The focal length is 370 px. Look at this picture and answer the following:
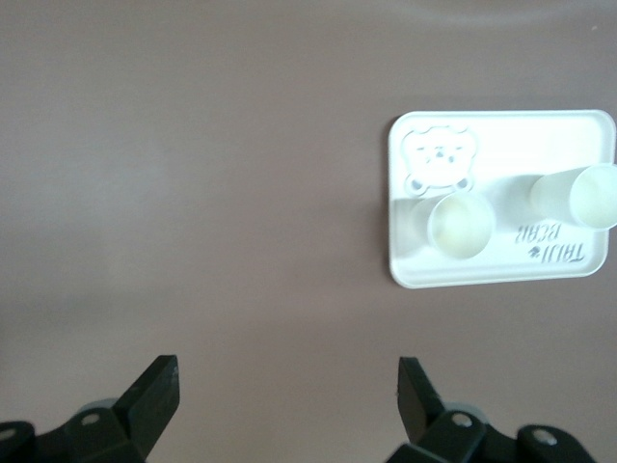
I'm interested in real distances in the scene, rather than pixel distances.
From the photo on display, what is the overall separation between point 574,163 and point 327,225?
0.345 meters

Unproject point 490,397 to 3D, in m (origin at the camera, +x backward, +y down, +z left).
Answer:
(-0.528, 0.231, -0.255)

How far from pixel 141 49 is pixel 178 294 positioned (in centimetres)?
29.0

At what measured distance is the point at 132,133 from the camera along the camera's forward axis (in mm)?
434

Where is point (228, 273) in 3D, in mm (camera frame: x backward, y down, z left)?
(-466, 47, 103)

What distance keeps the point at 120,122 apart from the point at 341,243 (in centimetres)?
30.0

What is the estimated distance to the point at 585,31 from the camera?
1.575ft

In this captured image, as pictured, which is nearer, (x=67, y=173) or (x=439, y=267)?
(x=67, y=173)

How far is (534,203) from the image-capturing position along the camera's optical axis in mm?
489

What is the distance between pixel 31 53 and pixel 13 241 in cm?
21.4

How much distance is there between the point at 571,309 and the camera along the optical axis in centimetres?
52.6

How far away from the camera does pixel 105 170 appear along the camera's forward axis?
0.435 m

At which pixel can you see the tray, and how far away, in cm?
[510,134], 48.3 cm

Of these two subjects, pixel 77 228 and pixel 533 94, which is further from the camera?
pixel 533 94

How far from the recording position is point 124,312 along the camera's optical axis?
1.501 ft

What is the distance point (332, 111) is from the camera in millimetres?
456

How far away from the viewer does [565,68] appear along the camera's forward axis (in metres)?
0.483
